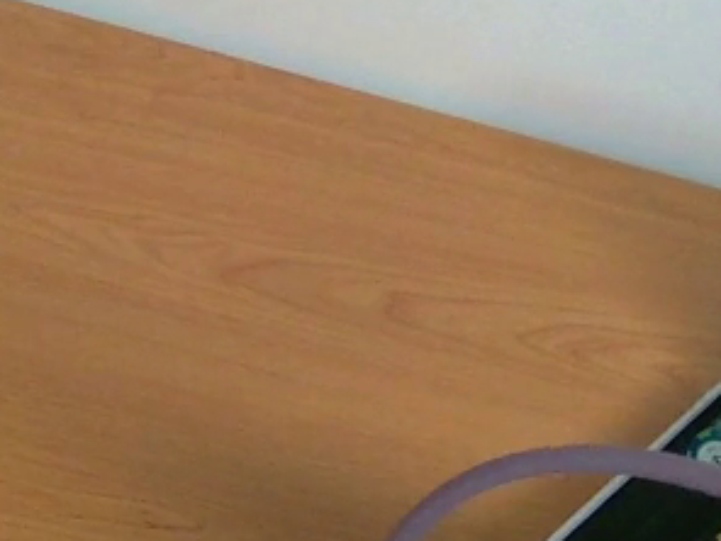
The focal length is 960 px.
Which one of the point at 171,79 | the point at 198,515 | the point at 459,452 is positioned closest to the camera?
the point at 198,515

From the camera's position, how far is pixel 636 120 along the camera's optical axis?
76.6 cm

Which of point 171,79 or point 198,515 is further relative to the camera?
point 171,79

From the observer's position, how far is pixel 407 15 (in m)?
0.697

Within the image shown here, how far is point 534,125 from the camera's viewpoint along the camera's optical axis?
0.770 m

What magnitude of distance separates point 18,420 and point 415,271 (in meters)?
0.280

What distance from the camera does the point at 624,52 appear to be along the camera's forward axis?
72.0 cm

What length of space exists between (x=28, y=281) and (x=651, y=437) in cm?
39.3

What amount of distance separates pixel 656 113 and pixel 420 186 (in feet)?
0.644

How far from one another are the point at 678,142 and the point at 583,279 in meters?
0.164

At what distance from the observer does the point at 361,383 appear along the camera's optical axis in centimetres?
57.4

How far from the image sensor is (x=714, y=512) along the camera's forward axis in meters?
0.575

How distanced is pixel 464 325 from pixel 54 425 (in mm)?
270

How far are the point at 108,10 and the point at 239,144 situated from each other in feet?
0.501

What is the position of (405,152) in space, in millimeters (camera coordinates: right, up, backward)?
(31, 86, -714)

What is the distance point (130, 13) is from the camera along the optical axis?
0.697 metres

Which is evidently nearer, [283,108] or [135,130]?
[135,130]

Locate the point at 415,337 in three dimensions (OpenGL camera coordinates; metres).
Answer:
(0.032, -0.042, -0.610)

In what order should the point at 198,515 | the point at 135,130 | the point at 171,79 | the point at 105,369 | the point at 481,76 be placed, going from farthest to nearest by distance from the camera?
the point at 481,76 > the point at 171,79 > the point at 135,130 > the point at 105,369 > the point at 198,515

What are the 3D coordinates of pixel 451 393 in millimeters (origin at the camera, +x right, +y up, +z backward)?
(53, -74, -592)

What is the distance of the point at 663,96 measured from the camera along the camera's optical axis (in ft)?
2.453

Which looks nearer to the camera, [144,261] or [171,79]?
[144,261]

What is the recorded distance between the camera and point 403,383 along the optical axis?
58.4 centimetres
